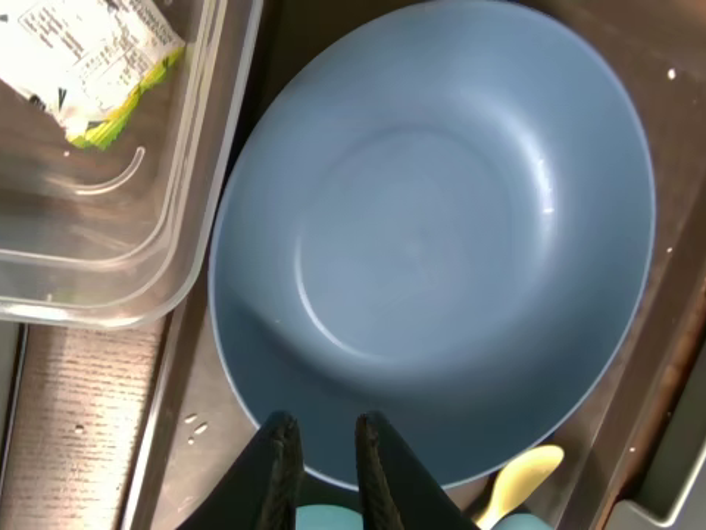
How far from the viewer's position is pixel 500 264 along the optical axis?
10.08 inches

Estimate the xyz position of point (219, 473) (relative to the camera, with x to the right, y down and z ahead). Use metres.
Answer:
(-0.066, 0.102, 0.230)

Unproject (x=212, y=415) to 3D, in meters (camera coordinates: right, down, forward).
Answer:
(-0.066, 0.071, 0.221)

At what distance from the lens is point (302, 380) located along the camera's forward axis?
0.218m

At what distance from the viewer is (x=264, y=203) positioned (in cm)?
18.8

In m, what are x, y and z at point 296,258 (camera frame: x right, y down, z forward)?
(-0.026, -0.003, 0.214)

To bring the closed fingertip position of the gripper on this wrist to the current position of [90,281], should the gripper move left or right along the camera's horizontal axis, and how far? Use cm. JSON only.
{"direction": "left", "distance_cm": 5.6}

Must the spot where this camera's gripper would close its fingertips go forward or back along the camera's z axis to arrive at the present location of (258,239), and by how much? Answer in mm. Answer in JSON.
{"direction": "forward", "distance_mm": 99}

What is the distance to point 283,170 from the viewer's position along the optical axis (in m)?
0.189

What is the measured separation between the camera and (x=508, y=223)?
0.251 m

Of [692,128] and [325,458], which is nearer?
[325,458]

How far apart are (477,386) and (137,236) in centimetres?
18.2

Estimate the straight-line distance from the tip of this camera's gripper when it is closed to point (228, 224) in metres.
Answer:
0.089

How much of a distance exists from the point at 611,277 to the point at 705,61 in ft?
0.470

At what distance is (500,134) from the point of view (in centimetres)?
23.2

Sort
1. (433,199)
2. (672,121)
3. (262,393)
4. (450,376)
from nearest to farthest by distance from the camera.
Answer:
(262,393), (433,199), (450,376), (672,121)

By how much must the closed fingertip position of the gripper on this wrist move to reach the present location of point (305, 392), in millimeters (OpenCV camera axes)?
(-15, 24, 121)

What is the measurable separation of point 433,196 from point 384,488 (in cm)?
18.0

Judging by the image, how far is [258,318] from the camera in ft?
0.667

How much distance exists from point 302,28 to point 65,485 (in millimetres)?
223

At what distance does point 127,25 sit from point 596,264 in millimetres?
227

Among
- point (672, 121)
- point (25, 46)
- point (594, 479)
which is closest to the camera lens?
point (25, 46)

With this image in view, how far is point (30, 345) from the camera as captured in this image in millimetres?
185

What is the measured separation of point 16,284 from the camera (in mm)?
100

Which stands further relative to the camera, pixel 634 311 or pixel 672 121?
pixel 672 121

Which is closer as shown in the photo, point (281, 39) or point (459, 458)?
point (281, 39)

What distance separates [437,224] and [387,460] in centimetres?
17.4
